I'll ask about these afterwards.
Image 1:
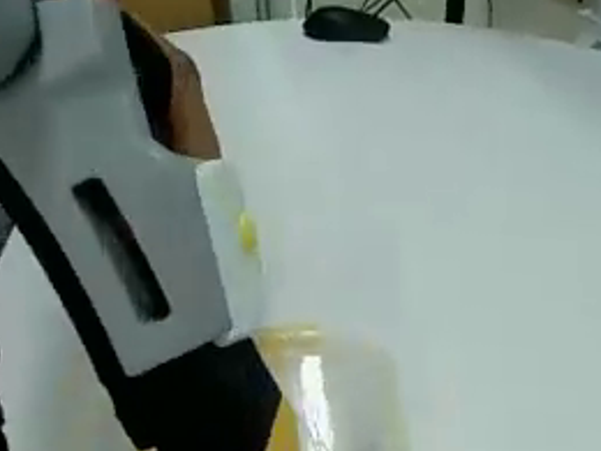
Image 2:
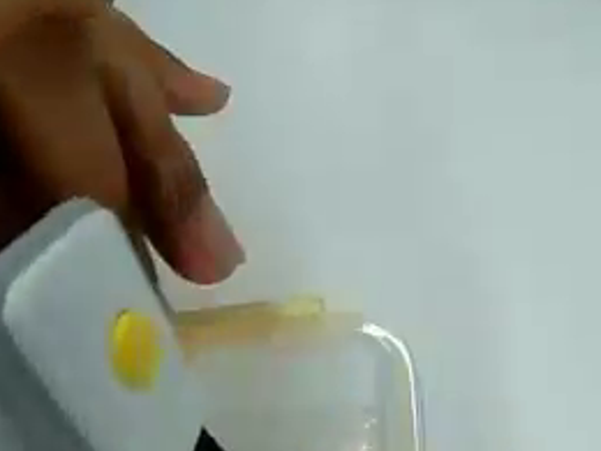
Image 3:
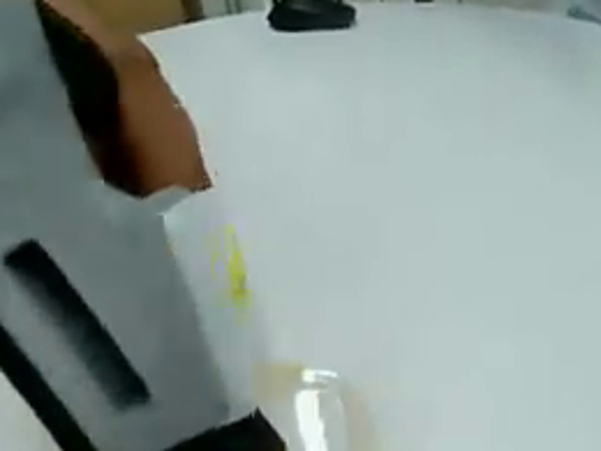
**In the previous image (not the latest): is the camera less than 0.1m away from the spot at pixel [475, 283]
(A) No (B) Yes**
(A)

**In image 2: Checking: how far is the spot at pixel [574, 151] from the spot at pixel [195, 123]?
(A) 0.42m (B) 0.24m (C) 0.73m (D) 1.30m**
(B)

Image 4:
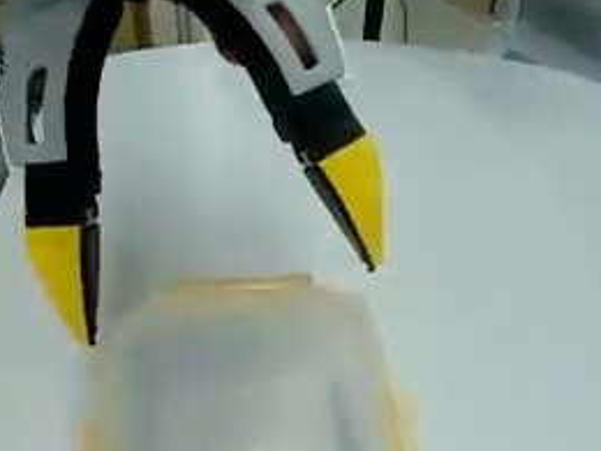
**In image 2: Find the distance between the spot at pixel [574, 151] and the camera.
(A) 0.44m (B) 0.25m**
(B)

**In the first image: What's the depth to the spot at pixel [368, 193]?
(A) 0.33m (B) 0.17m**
(A)

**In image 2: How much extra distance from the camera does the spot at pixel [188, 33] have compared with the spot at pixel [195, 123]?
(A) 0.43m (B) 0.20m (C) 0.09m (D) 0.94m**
(C)

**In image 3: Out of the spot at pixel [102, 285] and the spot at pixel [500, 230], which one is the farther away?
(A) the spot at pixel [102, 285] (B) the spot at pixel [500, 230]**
(B)

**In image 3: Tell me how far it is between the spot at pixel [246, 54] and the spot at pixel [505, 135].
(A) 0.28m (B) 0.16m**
(A)

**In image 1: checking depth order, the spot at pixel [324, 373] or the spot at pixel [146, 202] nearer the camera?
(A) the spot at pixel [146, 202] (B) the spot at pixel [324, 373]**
(A)

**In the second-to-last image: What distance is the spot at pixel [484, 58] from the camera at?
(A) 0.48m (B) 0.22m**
(A)

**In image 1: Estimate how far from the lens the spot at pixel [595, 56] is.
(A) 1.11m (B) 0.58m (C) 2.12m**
(B)

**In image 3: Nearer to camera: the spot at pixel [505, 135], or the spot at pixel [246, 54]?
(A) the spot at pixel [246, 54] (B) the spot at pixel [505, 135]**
(B)

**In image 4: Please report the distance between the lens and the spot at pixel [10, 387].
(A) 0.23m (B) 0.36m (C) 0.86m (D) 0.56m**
(A)

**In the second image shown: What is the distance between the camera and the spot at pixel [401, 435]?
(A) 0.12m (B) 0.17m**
(B)

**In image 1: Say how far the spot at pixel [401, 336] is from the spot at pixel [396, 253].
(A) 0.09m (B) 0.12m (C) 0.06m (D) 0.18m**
(C)

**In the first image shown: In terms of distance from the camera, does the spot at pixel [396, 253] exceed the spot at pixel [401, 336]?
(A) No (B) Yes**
(B)

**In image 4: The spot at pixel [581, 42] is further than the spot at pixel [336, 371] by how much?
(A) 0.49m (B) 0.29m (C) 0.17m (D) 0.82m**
(D)

